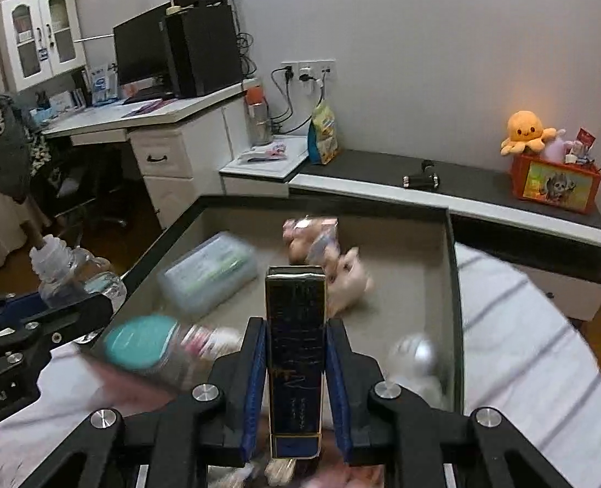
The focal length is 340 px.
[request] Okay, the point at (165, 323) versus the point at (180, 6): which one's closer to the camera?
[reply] The point at (165, 323)
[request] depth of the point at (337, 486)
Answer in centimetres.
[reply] 15.9 cm
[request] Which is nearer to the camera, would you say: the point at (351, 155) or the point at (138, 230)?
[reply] The point at (351, 155)
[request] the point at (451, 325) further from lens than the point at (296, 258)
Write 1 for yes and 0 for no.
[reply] 0
